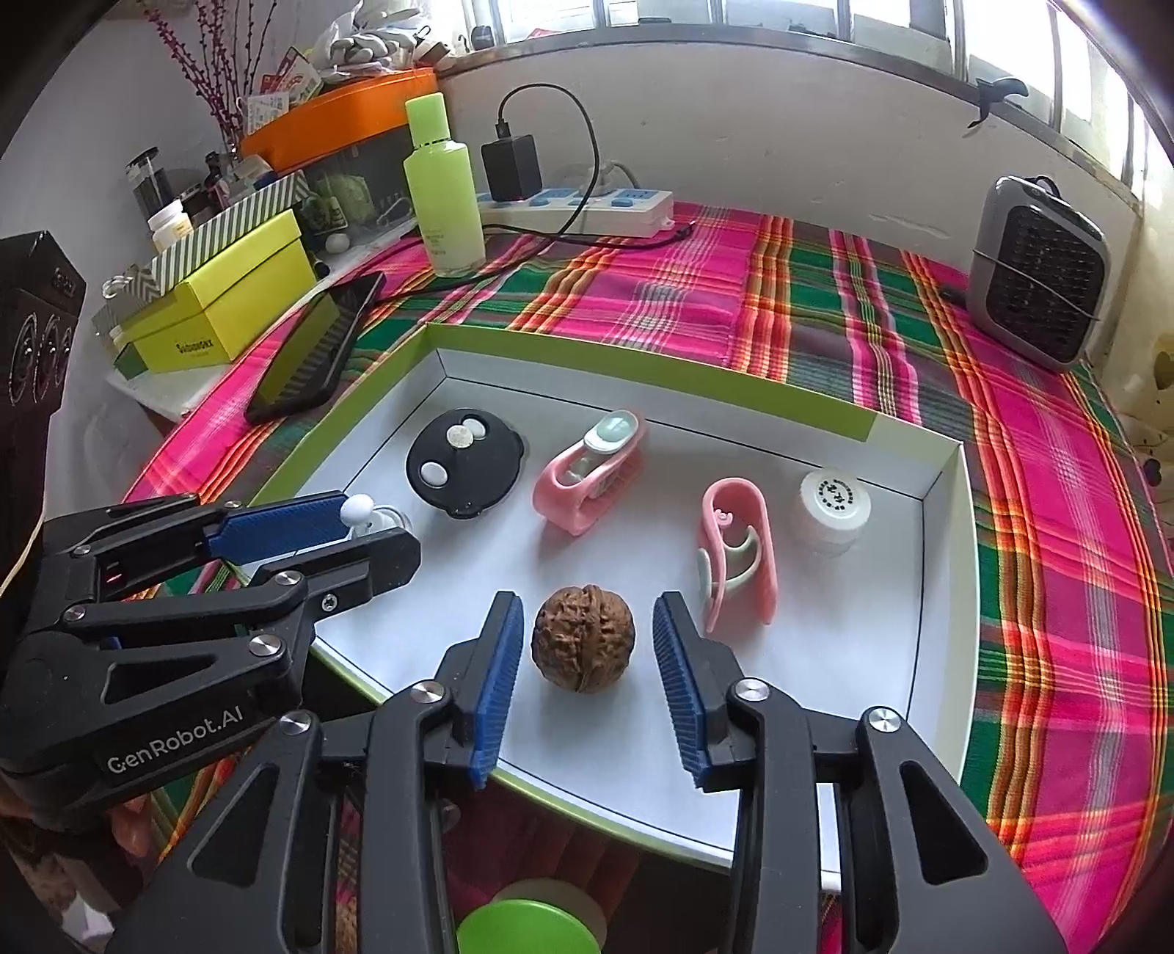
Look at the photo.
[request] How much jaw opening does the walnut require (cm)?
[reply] 2.7 centimetres
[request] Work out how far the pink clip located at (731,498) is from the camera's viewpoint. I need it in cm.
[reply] 14.3 centimetres
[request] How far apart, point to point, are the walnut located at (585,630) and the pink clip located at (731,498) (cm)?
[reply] 6.6 centimetres
